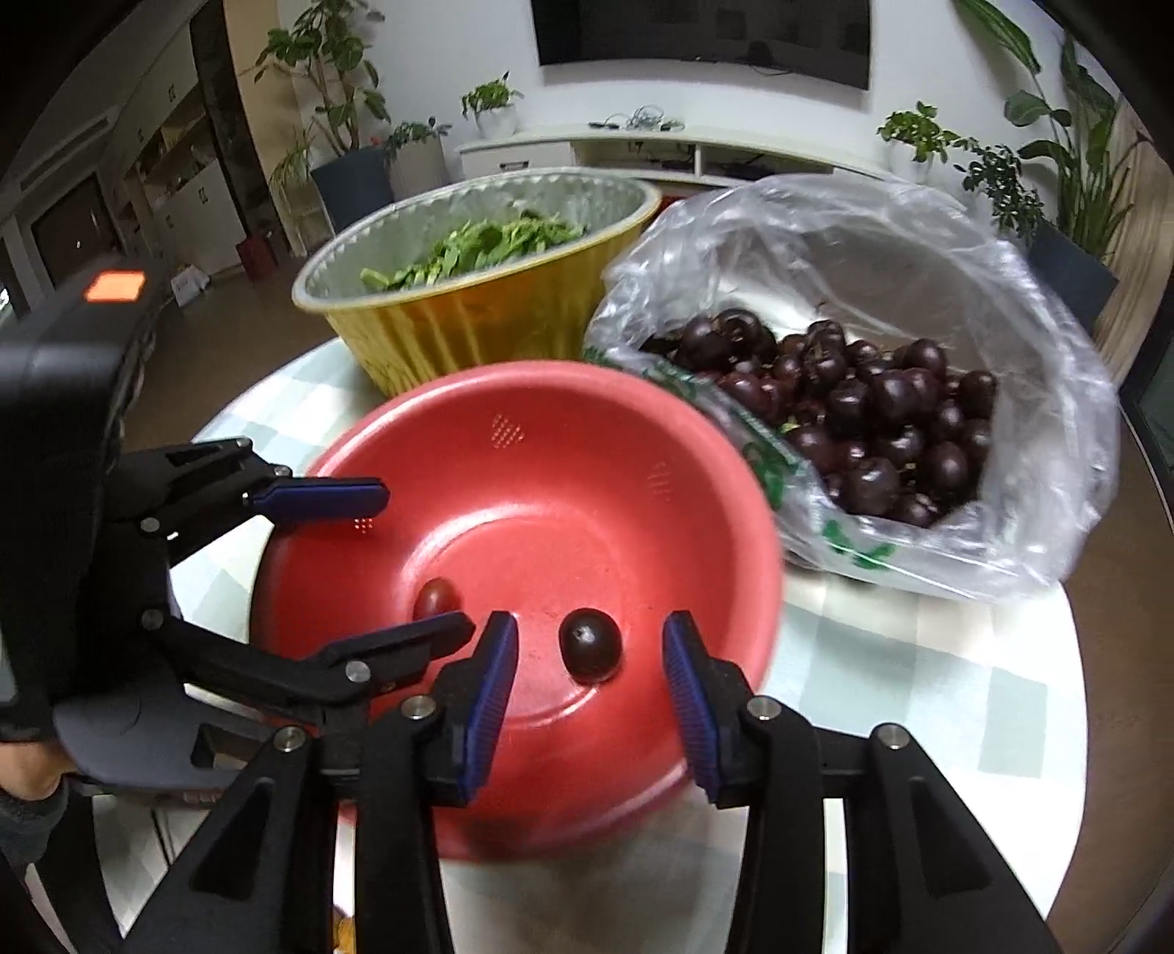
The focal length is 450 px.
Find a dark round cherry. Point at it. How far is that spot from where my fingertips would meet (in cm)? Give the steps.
Where the fingertips would meet: at (591, 634), depth ≈ 12.9 cm
Dark round cherry: at (588, 634), depth ≈ 15.5 cm
Forward = object depth − fingertip depth = 15.5 − 12.9 = 2.6 cm
Right of the fingertips ≈ -0.1 cm
Down from the fingertips ≈ 0.7 cm
Distance = √(forward² + right² + down²) = √(2.6² + (-0.1)² + 0.7²) = 2.7 cm
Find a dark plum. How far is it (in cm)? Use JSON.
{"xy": [813, 442], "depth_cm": 17.8}
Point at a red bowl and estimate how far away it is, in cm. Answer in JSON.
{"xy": [552, 488], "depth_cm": 21.3}
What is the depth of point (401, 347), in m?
0.21
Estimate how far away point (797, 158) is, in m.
1.08
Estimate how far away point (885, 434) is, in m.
0.18
